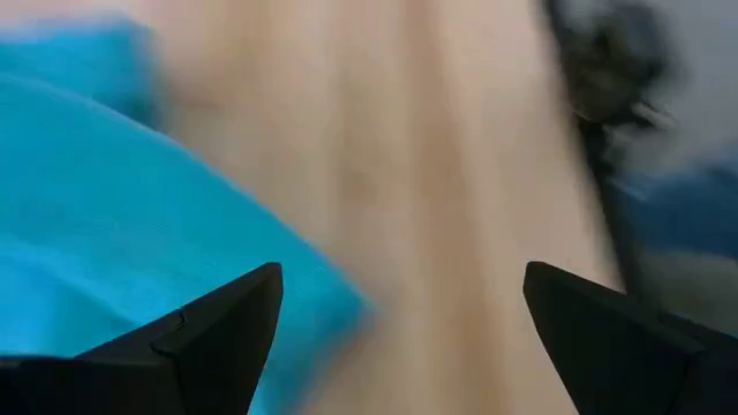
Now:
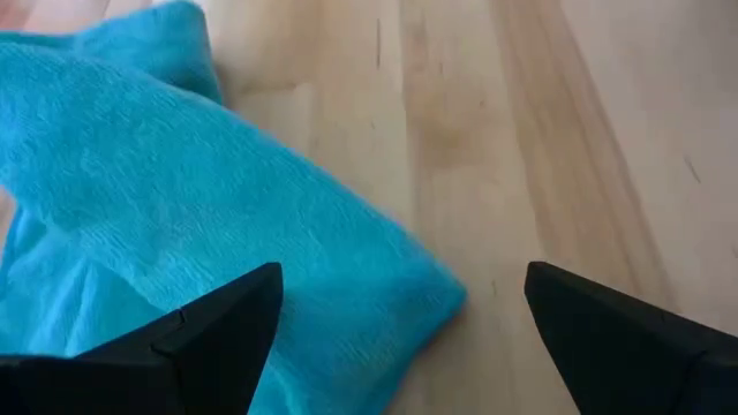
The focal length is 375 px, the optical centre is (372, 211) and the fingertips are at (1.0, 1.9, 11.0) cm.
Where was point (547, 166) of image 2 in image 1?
[431, 215]
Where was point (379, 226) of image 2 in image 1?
[310, 252]
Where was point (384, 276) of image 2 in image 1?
[316, 294]
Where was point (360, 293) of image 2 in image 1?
[298, 311]
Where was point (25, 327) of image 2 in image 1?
out of view
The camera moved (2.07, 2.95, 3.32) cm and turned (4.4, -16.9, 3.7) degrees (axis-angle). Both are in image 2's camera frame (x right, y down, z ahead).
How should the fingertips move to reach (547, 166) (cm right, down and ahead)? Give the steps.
Same point in image 1: (431, 215)
Lens distortion: small
Corrected for the turn = (431, 215) rotated by (-4.4, 16.9, -3.7) degrees = (555, 238)
Parallax in y = 238 - 166 = 72 px
Pixels from centre = 238 - 211 = 27 px
Depth = (focal length * move down - pixels from centre * move ahead) / parallax = (375 * 2.95 - 27 * 3.32) / 72 = (1106.25 - 89.64) / 72 = 1016.61 / 72 = 14.1 cm
Right of the camera = (x - centre x) * depth / focal length = (547 - 372) * 14.1 / 375 = 6.6 cm
Down from the camera = (y - centre y) * depth / focal length = (166 - 211) * 14.1 / 375 = -1.7 cm
Offset = (right, down, depth) - fingertips = (6.6, -1.7, 14.1) - (1.0, 1.9, 11.0) = (5.6, -3.6, 3.1) cm
Between the fingers? no
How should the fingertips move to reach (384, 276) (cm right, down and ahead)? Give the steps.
Same point in image 1: (316, 294)
Lens distortion: small
Corrected for the turn = (316, 294) rotated by (-4.4, 16.9, -3.7) degrees = (434, 325)
Parallax in x = 434 - 384 = 50 px
Pixels from centre = 434 - 372 = 62 px
Depth = (focal length * move right - pixels from centre * move ahead) / parallax = (375 * 2.07 - 62 * 3.32) / 50 = (776.25 - 205.84) / 50 = 570.41 / 50 = 11.4 cm
Right of the camera = (x - centre x) * depth / focal length = (384 - 372) * 11.4 / 375 = 0.4 cm
Down from the camera = (y - centre y) * depth / focal length = (276 - 211) * 11.4 / 375 = 2.0 cm
Offset = (right, down, depth) - fingertips = (0.4, 2.0, 11.4) - (1.0, 1.9, 11.0) = (-0.6, 0.1, 0.4) cm
Between the fingers? yes
